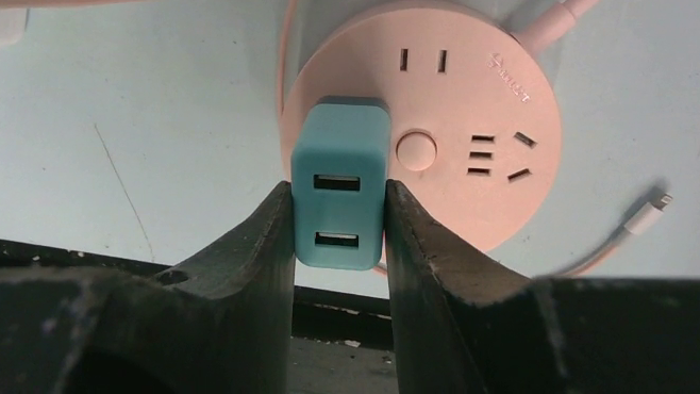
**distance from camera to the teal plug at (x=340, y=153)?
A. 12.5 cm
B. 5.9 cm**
A

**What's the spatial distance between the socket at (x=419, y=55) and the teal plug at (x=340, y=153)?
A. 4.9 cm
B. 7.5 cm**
A

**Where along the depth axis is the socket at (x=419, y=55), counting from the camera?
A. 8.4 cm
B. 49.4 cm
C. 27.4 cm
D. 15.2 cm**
D

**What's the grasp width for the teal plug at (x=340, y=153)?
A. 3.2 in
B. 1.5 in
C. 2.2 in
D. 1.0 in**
D

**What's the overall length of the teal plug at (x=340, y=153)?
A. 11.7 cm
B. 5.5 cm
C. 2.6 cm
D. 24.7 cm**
B

